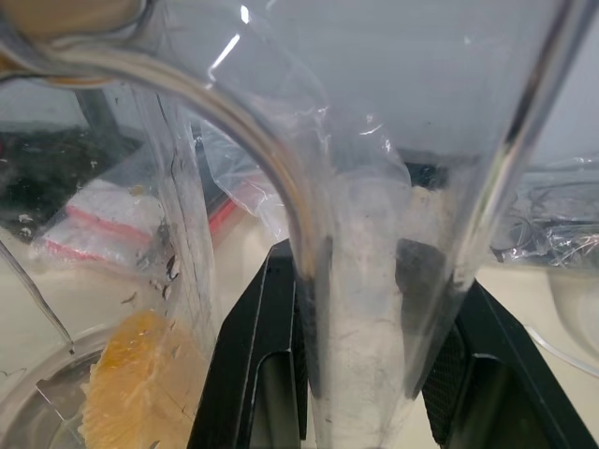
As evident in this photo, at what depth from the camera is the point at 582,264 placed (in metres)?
0.316

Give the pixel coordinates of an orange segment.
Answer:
[126,388]

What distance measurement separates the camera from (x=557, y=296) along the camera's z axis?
32.1cm

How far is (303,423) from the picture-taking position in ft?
0.264

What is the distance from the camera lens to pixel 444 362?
0.207 feet

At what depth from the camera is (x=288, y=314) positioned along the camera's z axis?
0.218ft

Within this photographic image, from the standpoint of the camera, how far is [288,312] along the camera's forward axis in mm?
67

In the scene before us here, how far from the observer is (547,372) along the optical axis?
0.063m
